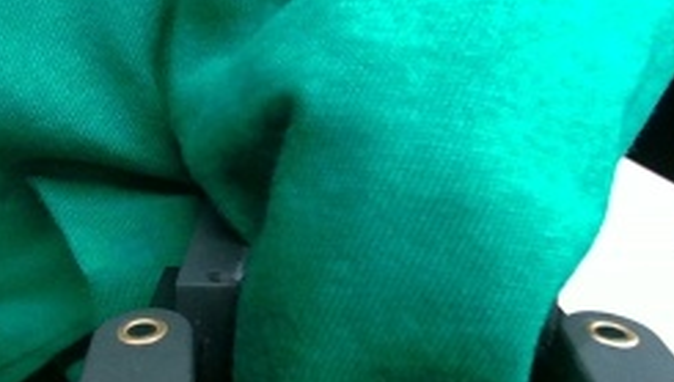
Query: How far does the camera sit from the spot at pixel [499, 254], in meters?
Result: 0.061 m
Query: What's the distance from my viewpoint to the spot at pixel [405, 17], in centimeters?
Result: 6.3 cm
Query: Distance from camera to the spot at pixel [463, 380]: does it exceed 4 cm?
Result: yes
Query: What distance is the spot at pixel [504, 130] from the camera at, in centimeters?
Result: 6.1 cm
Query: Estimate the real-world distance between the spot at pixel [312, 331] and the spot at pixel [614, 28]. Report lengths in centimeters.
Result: 4.6 cm
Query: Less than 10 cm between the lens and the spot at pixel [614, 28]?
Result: yes
